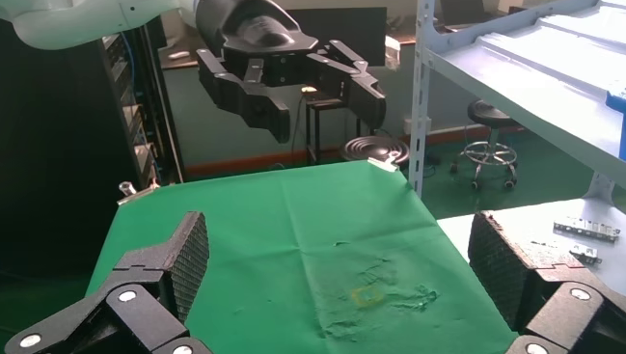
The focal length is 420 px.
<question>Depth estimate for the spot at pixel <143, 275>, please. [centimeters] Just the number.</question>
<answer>11.0</answer>
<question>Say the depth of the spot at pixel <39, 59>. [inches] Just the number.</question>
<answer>57.5</answer>
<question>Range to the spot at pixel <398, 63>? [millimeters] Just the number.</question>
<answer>2162</answer>
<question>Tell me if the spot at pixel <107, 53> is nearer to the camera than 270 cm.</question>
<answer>yep</answer>
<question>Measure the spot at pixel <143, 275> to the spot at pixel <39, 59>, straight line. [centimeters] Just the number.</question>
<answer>167.5</answer>
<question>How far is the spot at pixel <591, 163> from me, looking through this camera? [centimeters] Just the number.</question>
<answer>38.6</answer>
